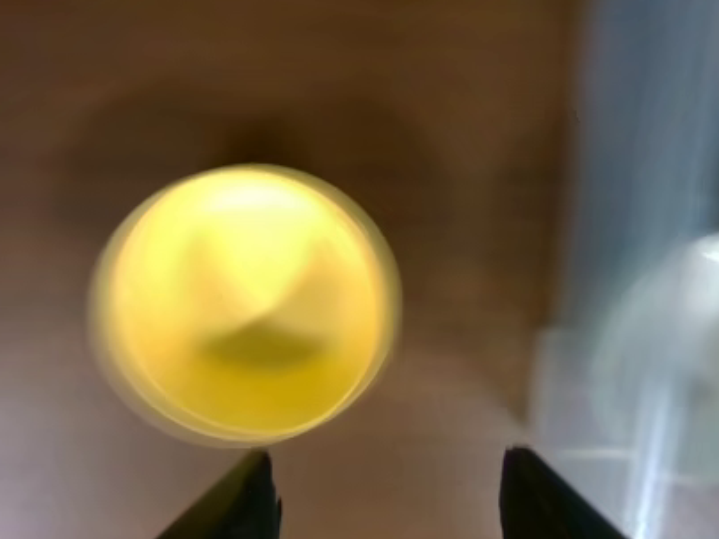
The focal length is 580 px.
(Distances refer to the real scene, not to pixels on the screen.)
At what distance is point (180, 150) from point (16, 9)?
0.293 ft

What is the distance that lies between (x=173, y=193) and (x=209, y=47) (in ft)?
0.256

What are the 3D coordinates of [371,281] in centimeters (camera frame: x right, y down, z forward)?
(0.6, 0.6, 27.8)

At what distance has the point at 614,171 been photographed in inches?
11.30

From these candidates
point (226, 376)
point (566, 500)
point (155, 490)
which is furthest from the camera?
point (155, 490)

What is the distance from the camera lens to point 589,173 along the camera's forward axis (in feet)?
0.942

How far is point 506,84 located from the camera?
0.277 meters

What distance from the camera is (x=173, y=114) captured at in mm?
274

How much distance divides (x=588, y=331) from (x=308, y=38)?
0.679 feet

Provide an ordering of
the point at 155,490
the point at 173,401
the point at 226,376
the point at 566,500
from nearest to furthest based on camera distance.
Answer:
the point at 566,500
the point at 173,401
the point at 226,376
the point at 155,490

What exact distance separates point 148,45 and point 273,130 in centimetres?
6.6

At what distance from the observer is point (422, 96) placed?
0.277 meters

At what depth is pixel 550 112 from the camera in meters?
0.280

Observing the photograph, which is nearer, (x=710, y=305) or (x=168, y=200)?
(x=168, y=200)

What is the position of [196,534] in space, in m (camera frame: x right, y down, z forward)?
(-0.019, 0.030, 0.067)

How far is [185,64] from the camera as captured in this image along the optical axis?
269 mm

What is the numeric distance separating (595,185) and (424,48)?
110 mm

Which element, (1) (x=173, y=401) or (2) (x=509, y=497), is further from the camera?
(1) (x=173, y=401)

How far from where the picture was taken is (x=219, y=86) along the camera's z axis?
27.2cm

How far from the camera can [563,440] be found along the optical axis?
32.0 centimetres

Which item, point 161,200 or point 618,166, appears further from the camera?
point 618,166

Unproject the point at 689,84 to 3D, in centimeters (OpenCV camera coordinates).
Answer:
(16.5, -9.3, 27.8)

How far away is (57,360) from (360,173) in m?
0.179
